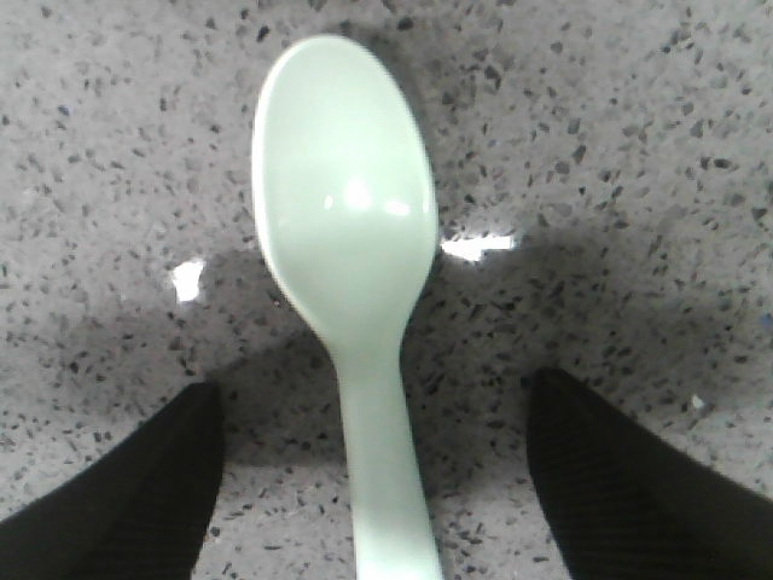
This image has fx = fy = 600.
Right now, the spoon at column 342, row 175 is 49 millimetres from the gripper tips.
